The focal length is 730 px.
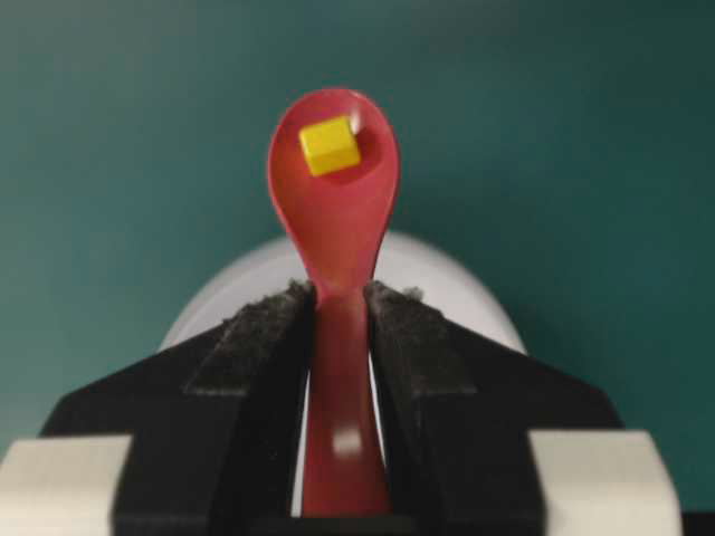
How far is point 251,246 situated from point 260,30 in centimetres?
14.1

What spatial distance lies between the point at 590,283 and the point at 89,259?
262mm

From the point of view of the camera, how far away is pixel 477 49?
15.89 inches

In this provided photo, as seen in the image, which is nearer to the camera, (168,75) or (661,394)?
(661,394)

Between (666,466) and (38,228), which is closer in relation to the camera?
(666,466)

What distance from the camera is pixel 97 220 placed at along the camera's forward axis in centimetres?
40.5

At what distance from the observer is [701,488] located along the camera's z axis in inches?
11.98

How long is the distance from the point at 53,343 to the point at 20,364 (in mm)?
20

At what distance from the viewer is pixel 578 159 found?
371 mm

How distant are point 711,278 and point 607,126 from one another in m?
0.094

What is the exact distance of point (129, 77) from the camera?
1.434ft

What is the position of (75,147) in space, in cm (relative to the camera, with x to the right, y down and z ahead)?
(-16.3, -7.7, 42.5)

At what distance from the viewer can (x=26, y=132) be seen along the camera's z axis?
0.435 meters

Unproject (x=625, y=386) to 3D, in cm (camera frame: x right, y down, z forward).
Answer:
(12.2, 4.9, 32.6)

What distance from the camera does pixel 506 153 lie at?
0.379 m

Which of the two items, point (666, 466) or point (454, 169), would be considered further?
point (454, 169)

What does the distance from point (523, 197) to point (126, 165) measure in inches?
8.74

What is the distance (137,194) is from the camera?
0.407 meters

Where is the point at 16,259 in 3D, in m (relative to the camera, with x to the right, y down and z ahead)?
(-0.188, -0.011, 0.404)

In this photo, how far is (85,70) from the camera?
17.54 inches
